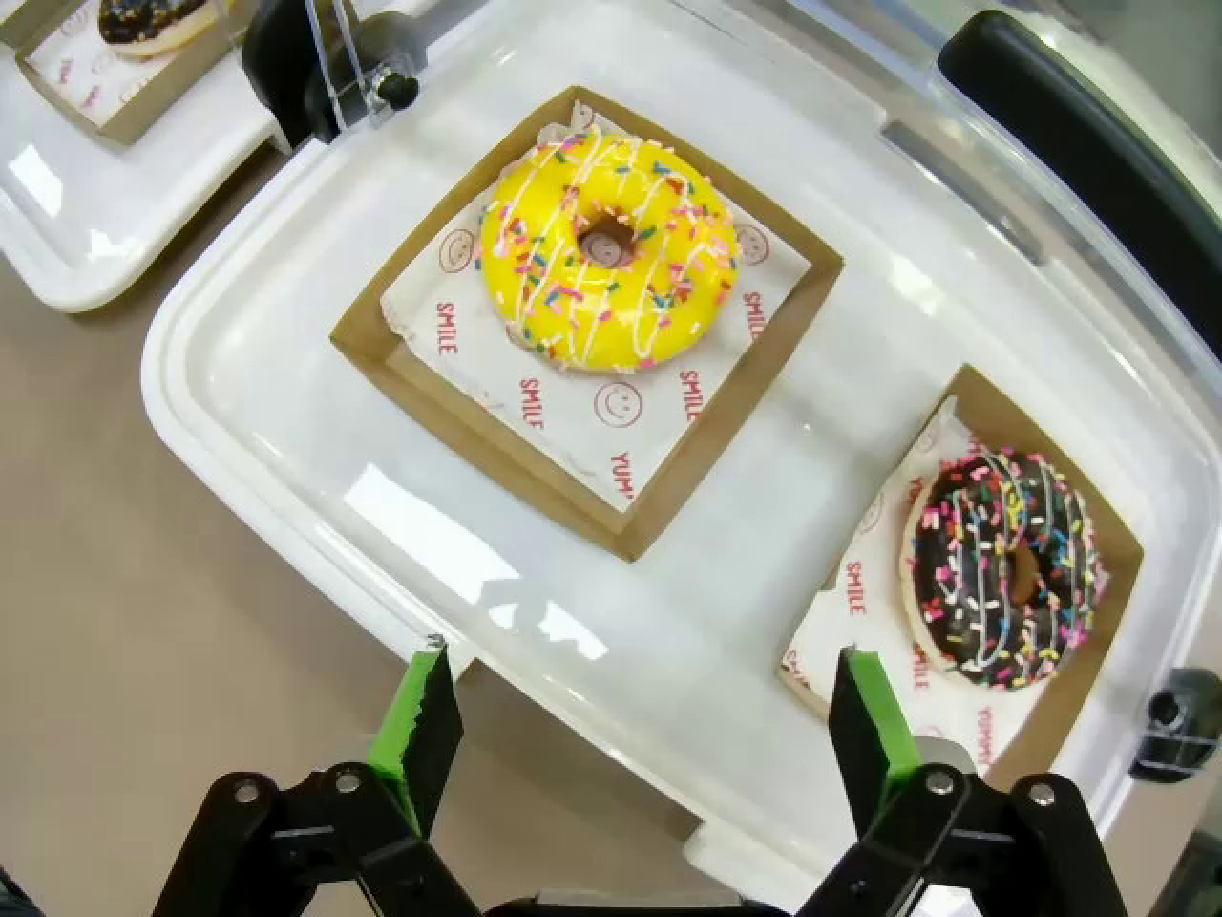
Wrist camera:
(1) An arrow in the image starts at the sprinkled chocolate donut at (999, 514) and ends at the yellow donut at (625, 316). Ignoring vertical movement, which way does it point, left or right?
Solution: left
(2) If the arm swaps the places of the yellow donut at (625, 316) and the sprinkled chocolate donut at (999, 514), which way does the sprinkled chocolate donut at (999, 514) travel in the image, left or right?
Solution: left
